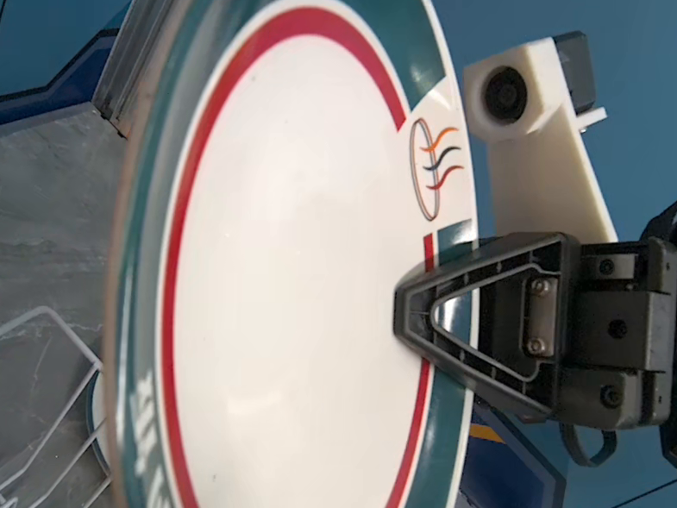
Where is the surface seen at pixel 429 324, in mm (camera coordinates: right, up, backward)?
(30, -24, -203)

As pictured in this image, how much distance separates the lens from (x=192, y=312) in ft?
0.34

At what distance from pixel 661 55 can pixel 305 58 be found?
52.0cm

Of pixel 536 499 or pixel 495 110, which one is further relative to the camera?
pixel 536 499

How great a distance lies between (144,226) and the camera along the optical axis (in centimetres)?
7.8

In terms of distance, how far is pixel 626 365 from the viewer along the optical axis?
222mm

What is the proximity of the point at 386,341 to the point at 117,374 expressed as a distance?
12.7cm

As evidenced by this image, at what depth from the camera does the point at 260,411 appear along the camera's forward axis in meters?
0.13

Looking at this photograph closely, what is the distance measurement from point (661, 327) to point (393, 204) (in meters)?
0.11

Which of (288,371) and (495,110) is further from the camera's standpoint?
(495,110)

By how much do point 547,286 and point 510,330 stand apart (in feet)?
0.07

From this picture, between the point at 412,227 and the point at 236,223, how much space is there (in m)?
0.10

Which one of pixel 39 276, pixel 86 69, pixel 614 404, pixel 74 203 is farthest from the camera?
pixel 86 69

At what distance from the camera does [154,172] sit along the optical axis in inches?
3.17

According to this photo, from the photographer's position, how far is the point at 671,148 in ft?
1.89

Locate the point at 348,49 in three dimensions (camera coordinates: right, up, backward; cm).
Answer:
(0.1, 4.8, -15.4)

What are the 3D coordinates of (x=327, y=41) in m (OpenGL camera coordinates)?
(-0.004, 0.046, -0.144)

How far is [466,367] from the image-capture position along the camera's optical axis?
8.20 inches

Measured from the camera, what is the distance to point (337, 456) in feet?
0.52

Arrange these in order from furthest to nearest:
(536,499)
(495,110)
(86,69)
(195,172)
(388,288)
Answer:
(536,499), (86,69), (495,110), (388,288), (195,172)

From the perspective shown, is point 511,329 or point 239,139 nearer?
point 239,139

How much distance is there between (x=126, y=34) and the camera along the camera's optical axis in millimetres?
678

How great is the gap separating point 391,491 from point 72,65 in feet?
2.04
